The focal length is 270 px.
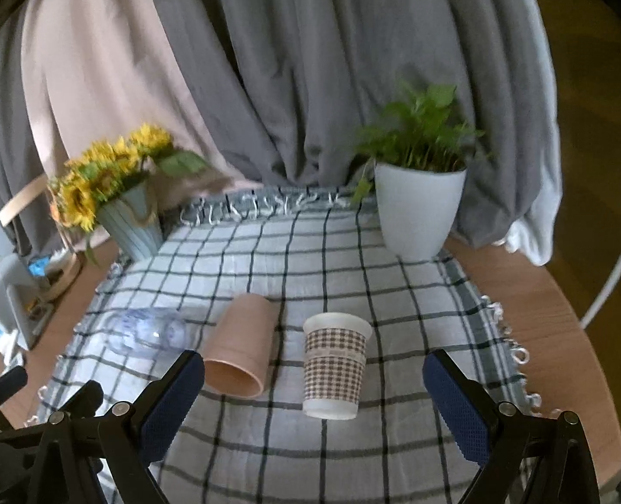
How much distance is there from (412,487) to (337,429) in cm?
9.9

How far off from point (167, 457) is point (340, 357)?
226mm

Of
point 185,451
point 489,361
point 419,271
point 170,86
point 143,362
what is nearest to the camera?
point 185,451

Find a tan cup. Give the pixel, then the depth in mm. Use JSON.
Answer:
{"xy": [242, 344], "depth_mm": 242}

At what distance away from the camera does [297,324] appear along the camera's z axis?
0.335 m

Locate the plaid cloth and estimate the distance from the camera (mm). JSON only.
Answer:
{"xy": [353, 463], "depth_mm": 188}

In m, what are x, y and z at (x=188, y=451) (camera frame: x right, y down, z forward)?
(-0.133, 0.209, 0.202)

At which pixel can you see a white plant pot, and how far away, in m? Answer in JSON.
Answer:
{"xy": [418, 210], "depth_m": 0.349}

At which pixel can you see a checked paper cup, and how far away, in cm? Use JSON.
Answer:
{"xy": [336, 366], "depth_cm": 22.2}

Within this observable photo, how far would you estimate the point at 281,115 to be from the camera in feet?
1.498

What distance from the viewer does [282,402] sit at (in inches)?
9.84

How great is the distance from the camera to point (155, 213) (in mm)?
489

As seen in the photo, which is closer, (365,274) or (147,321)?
(147,321)

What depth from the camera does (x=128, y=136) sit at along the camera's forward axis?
401 millimetres

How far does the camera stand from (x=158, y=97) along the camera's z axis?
16.64 inches

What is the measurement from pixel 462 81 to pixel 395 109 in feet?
0.551

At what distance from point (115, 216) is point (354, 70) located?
529mm

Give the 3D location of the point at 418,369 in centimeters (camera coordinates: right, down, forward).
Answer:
(12.2, 13.0, 26.0)

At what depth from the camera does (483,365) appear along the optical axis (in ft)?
0.802

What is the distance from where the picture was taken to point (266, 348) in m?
0.266
